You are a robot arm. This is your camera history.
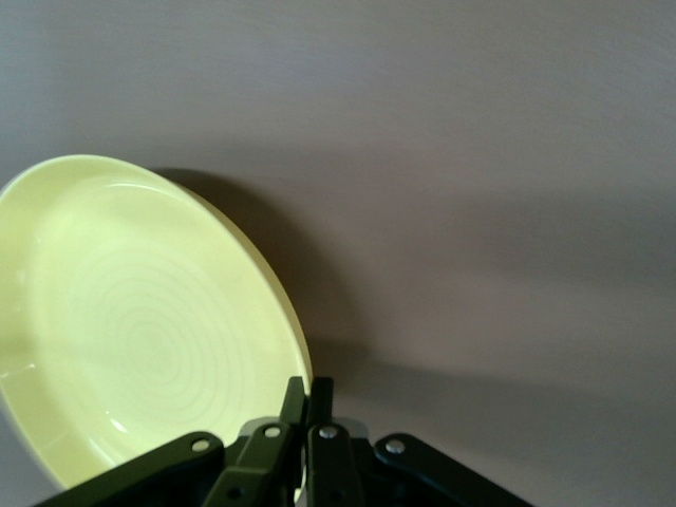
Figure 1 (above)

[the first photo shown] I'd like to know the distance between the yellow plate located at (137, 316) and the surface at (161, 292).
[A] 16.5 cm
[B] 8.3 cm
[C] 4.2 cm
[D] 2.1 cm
[D]
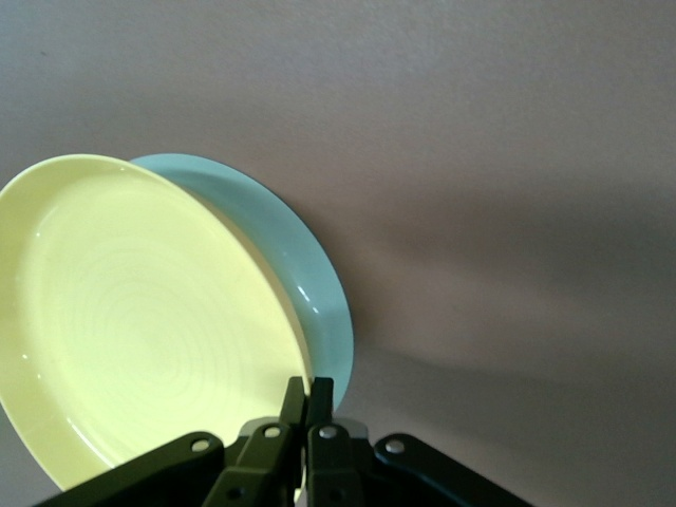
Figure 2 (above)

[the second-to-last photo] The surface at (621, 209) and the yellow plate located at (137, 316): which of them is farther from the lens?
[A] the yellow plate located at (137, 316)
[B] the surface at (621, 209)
[A]
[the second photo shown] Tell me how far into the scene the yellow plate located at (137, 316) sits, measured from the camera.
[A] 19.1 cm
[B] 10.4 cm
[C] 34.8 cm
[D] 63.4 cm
[A]
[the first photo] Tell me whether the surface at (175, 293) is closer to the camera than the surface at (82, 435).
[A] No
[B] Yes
[B]
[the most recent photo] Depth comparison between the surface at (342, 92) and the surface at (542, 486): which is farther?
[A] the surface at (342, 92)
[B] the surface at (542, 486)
[B]
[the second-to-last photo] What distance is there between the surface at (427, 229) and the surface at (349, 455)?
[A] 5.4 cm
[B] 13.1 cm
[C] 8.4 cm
[C]
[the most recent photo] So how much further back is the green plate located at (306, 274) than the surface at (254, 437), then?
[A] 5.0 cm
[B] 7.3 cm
[B]
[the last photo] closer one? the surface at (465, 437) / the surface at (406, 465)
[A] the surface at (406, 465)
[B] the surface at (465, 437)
[A]
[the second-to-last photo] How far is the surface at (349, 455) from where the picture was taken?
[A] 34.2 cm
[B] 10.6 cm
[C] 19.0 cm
[B]
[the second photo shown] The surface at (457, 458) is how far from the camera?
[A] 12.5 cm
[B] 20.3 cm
[B]
